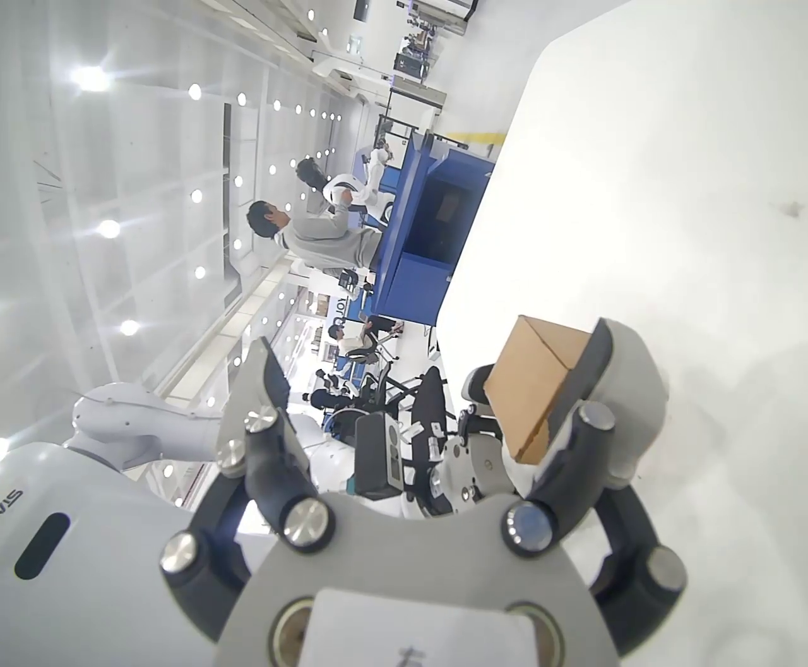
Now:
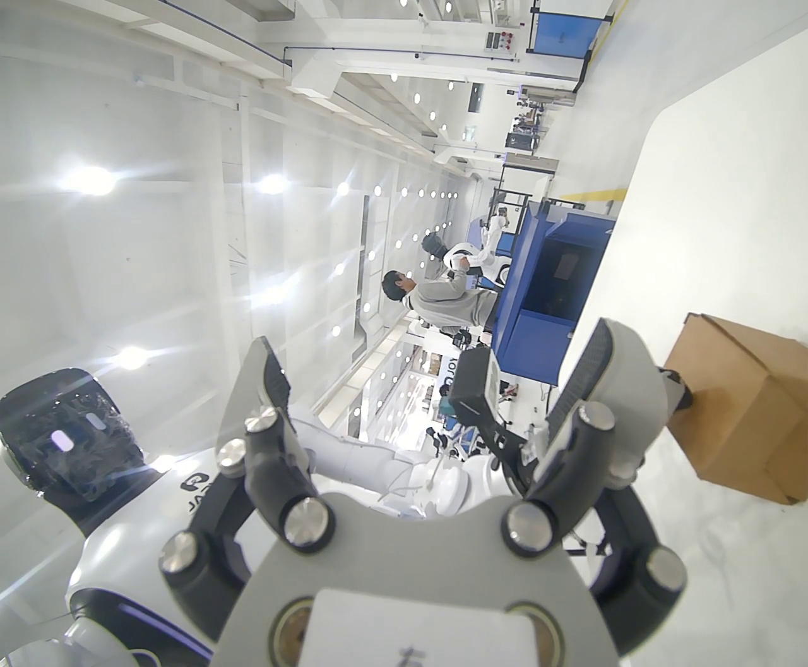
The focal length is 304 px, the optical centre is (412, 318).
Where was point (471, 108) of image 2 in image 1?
[357, 15]
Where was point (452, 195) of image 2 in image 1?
[336, 117]
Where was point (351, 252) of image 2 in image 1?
[211, 176]
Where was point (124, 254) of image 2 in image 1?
out of view
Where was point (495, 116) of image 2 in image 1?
[383, 30]
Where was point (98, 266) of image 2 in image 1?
out of view
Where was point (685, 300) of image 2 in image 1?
[556, 253]
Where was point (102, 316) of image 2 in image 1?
out of view
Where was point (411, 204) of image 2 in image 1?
[286, 122]
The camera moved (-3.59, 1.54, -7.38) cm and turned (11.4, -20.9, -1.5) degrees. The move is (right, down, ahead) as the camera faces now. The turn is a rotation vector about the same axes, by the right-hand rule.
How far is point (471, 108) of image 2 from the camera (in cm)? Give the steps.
In image 1: (357, 15)
Lens distortion: too large to triangulate
Depth by eye ≈ 613.8 cm
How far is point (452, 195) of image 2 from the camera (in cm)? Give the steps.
In image 1: (336, 117)
Lens distortion: small
With the camera's turn undone = (336, 117) rotated by (-11.4, 20.9, 1.5) degrees = (455, 197)
Parallax in x = 455 − 452 = 3 px, too small to triangulate
Depth by eye ≈ 653.4 cm
